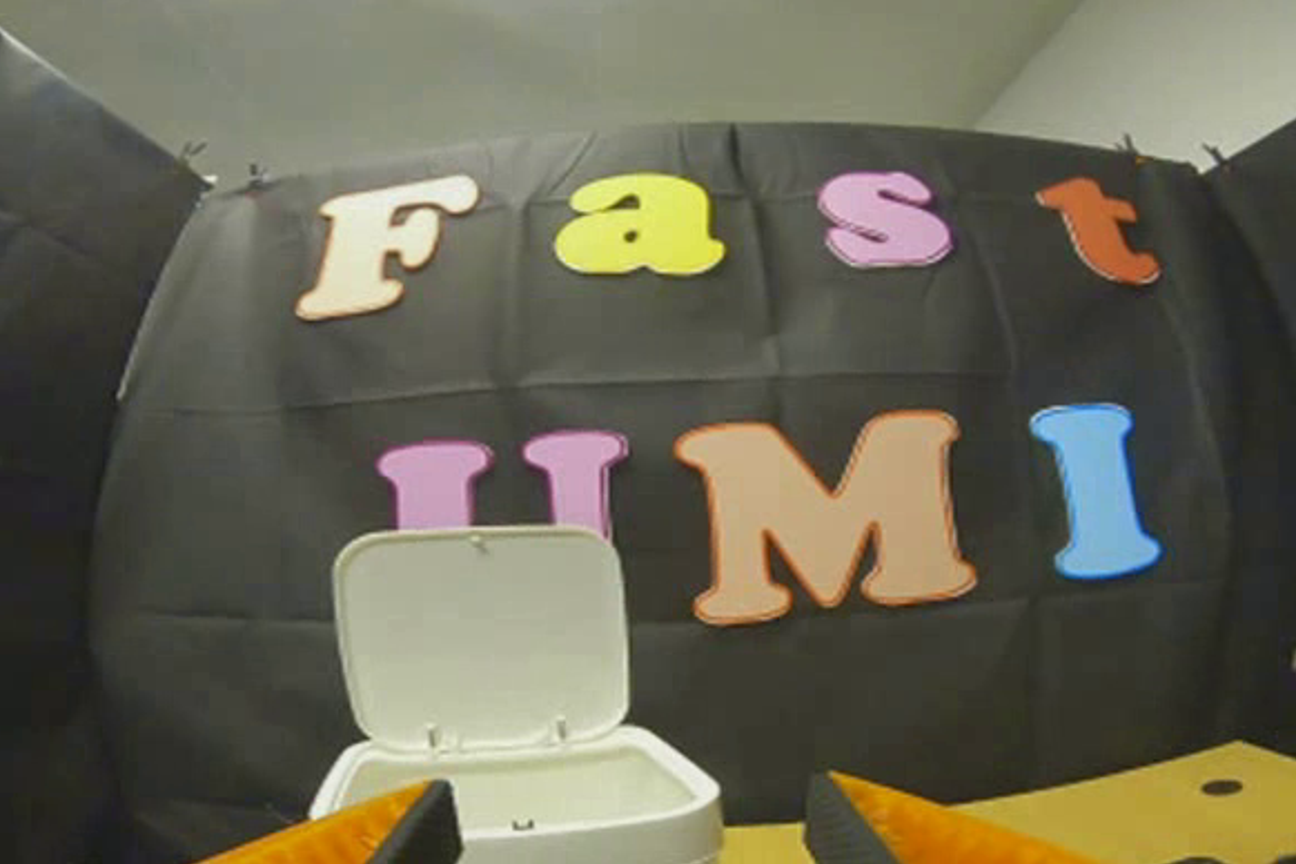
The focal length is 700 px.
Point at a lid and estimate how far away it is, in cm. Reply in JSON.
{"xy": [484, 609], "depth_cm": 44.8}
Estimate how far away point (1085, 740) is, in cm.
70.5
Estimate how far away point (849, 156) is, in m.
0.950
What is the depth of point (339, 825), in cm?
11.6
